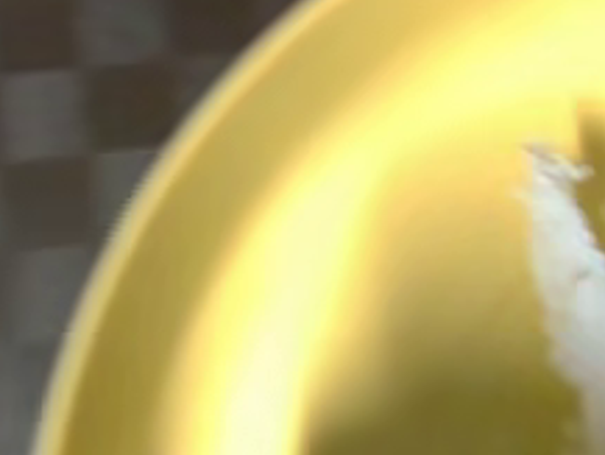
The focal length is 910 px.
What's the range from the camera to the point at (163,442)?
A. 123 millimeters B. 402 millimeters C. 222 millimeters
A
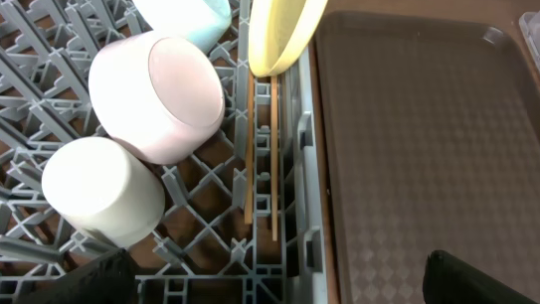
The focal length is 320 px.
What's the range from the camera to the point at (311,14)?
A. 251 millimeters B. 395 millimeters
A
